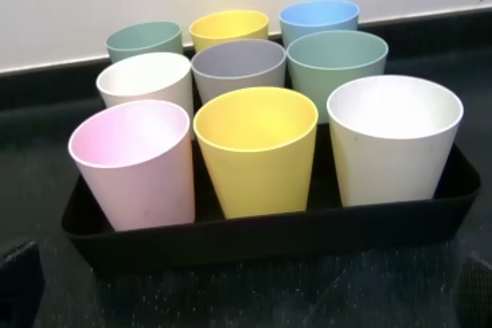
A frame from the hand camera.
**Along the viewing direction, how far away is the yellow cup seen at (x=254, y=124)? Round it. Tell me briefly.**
12 inches.

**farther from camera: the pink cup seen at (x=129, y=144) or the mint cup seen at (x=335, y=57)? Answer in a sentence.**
It would be the mint cup.

